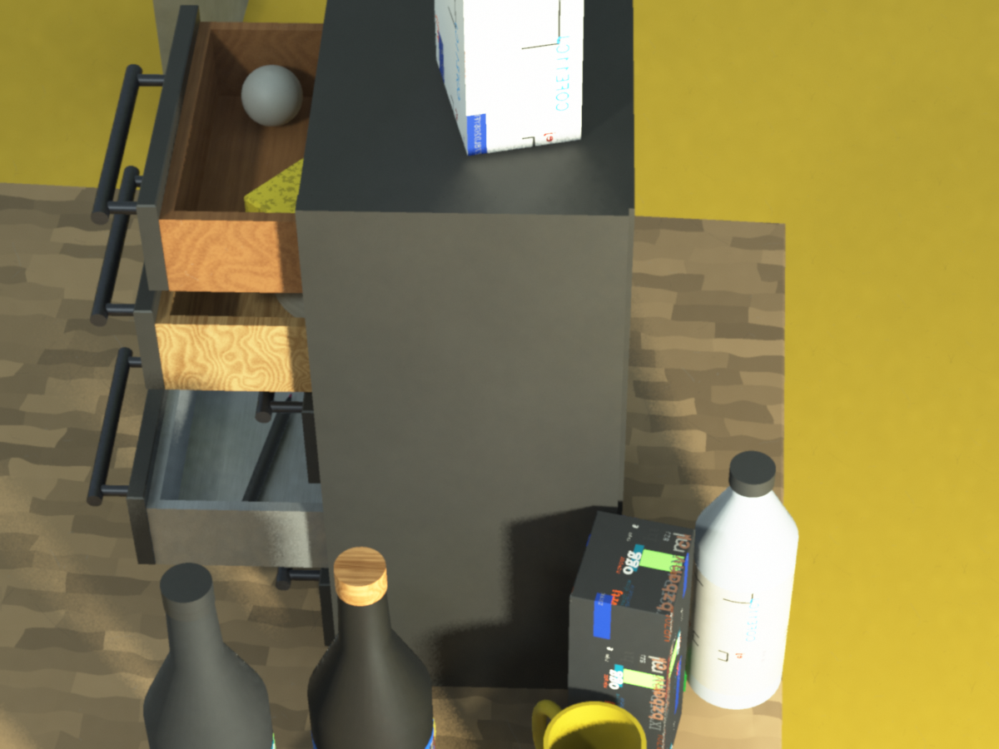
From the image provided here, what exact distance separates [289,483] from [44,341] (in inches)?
13.88

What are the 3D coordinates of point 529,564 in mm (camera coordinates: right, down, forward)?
(20, 127, 1568)

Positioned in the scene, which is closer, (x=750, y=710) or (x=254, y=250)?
(x=254, y=250)

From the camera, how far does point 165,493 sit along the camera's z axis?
5.257 feet

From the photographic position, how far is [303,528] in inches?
62.40

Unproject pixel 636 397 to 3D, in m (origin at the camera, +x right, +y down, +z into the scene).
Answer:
(0.109, 0.018, 1.866)

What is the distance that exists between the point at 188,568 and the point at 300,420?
14.46 inches

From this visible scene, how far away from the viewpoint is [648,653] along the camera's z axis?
1.49m

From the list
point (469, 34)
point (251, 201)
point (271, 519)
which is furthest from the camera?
point (271, 519)

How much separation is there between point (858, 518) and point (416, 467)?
1.35 meters

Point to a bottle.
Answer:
[741,588]

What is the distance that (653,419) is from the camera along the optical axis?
1.85 metres

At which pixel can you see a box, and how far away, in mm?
[633,622], 1469 mm

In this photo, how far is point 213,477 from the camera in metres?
1.67

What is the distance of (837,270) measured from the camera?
306.9cm

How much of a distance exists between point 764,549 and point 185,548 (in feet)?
1.29

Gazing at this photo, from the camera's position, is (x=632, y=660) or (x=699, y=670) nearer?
(x=632, y=660)

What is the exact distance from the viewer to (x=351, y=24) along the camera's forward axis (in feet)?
4.85

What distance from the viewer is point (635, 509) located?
1782 mm
